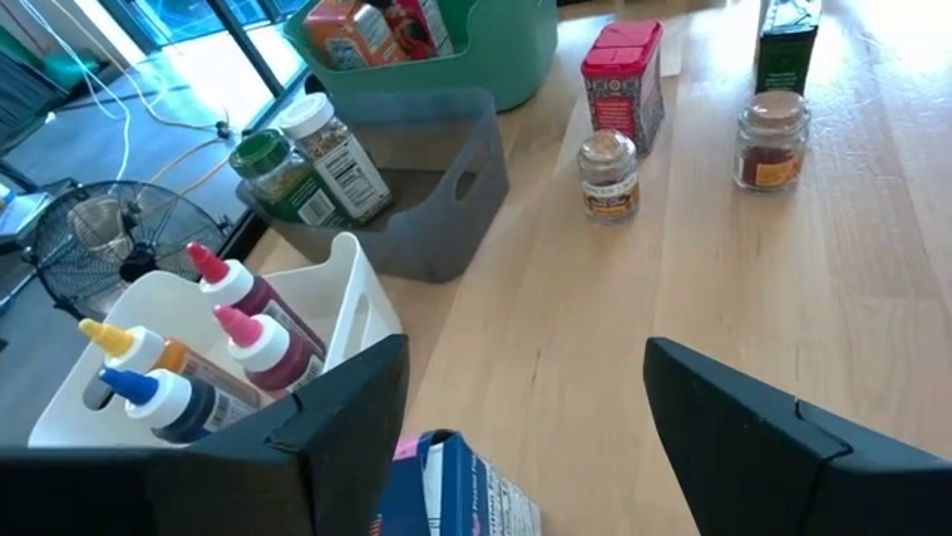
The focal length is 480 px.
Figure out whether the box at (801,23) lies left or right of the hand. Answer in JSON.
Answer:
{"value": "right"}
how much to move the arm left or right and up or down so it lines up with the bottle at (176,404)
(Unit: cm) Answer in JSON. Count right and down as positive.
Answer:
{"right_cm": -16.7, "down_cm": 9.2}
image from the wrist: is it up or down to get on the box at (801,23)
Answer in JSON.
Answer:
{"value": "up"}
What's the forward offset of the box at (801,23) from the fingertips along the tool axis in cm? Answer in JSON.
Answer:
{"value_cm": 24.2}
